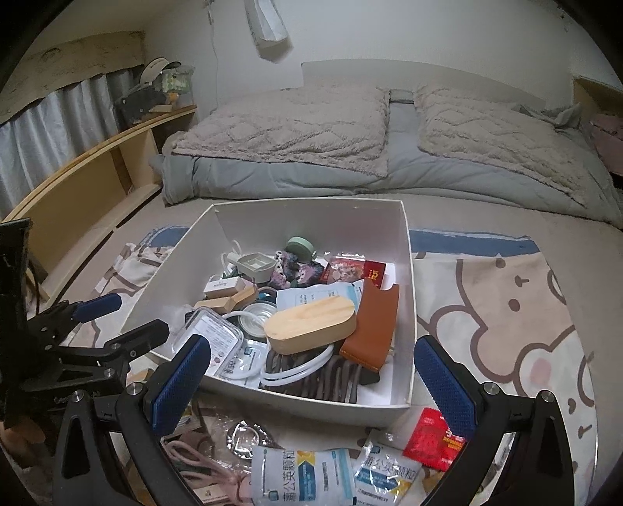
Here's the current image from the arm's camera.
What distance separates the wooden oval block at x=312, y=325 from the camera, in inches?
~8.6 in
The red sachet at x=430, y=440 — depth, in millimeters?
~176 mm
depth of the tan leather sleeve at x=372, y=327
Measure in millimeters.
~238 mm
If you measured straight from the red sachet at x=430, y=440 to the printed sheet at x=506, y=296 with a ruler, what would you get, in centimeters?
~26.1 cm
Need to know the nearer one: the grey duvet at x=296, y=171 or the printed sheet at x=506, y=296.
the printed sheet
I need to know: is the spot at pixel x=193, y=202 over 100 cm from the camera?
no
